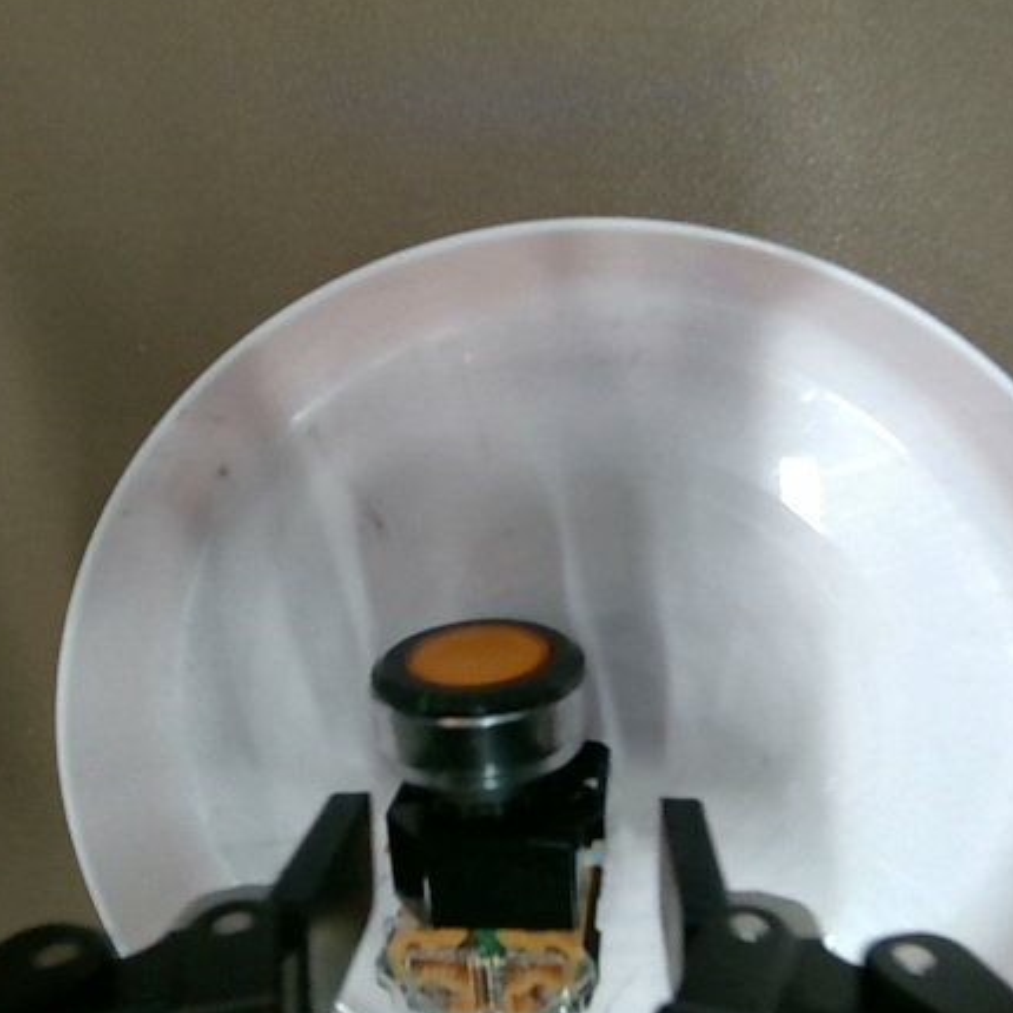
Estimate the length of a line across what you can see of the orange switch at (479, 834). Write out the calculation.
Real span ≈ 3.4 cm
Opposite edges: (386, 837), (603, 832)
Span in the image = sqrt((603 - 386)^2 + (837 - 832)^2) = 217 px
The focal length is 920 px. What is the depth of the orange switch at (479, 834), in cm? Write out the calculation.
Depth = focal length * real span / span in the image = 920 * 3.4 / 217 = 14.4 cm
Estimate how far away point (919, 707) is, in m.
0.158
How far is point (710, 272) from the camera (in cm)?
13.6
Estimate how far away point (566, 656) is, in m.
0.147
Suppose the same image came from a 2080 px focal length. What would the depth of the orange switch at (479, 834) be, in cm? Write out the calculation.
Depth = focal length * real span / span in the image = 2080 * 3.4 / 217 = 32.6 cm
